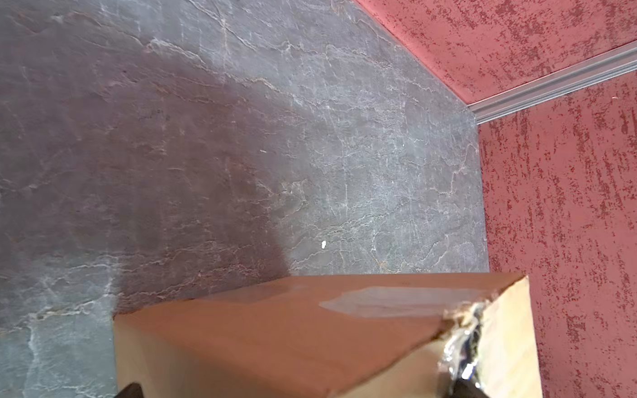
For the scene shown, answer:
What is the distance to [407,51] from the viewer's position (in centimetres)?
48.1

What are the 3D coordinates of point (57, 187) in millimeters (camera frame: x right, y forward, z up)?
(-138, 152, 5)

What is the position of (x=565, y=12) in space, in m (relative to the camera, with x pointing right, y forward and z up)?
(0.343, 0.475, 0.241)

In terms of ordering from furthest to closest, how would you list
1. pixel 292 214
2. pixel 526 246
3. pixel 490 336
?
pixel 526 246, pixel 292 214, pixel 490 336

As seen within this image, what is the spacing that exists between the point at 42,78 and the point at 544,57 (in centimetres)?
68.6

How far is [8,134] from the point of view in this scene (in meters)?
0.142

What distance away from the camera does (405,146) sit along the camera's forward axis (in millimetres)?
430

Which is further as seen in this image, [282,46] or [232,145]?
[282,46]

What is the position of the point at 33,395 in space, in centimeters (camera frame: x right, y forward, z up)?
(-13.6, 12.9, -8.7)

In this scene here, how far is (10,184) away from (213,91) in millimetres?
134

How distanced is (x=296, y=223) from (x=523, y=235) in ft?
1.795

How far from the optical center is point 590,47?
552 millimetres

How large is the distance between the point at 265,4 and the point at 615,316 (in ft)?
2.184

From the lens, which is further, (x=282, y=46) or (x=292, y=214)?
(x=282, y=46)

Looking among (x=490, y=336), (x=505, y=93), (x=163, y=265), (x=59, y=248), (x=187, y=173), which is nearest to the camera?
(x=490, y=336)

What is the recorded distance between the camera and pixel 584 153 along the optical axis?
58.2 cm

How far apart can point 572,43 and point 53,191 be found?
2.304 feet

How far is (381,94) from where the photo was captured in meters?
0.406

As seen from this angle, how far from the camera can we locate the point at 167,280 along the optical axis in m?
0.182

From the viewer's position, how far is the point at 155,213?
185 mm

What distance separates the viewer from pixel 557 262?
578 mm

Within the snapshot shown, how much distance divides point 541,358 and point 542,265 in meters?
0.158

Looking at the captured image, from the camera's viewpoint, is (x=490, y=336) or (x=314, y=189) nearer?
(x=490, y=336)
